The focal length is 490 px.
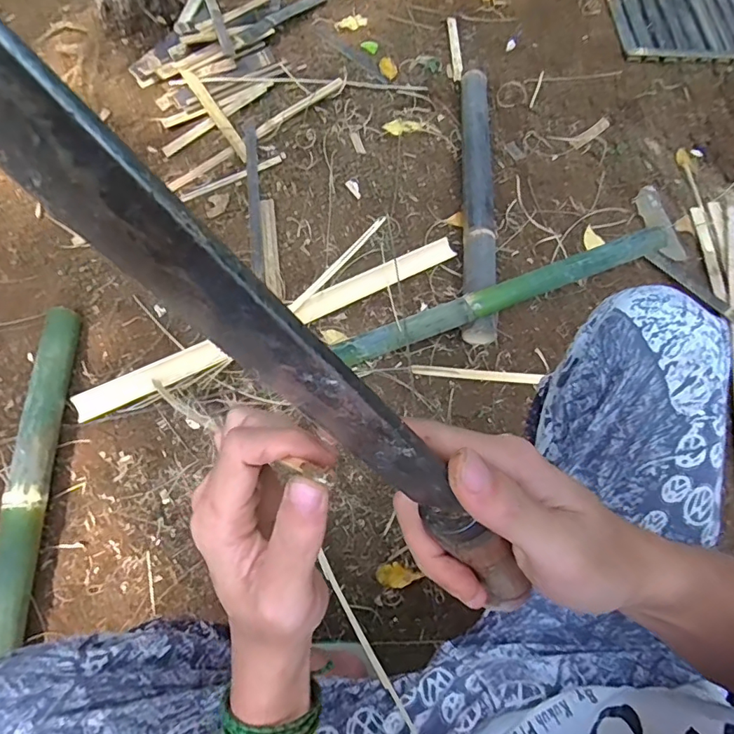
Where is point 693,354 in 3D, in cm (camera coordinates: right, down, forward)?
(25.8, -1.0, 38.7)

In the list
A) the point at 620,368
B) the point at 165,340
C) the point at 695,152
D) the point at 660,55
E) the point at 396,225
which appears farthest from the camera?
the point at 660,55

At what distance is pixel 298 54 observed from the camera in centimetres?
115.4

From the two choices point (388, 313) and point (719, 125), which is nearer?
point (388, 313)

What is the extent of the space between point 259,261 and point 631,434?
29.31 inches

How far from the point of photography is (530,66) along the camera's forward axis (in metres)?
1.278

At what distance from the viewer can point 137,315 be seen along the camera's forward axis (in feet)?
3.045

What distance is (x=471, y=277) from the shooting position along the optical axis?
92.1cm

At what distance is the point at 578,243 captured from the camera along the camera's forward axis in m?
1.035

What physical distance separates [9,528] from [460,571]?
750mm

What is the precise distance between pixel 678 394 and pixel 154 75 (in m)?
1.140

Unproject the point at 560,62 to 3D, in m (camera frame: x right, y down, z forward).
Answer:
(0.507, -0.799, 1.288)

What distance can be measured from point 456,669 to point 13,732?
0.344 m

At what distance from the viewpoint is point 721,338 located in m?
0.403

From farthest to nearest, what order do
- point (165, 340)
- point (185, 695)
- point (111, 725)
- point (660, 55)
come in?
point (660, 55)
point (165, 340)
point (185, 695)
point (111, 725)

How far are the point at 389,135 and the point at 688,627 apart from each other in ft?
3.621

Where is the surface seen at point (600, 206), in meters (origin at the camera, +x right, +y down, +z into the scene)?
(0.511, -0.351, 1.076)

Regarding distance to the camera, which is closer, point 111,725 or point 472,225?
point 111,725

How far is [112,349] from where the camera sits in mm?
904

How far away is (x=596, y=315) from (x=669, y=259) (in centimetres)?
72.3

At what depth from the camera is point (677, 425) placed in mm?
393

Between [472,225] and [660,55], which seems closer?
[472,225]

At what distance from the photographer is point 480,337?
2.936 ft
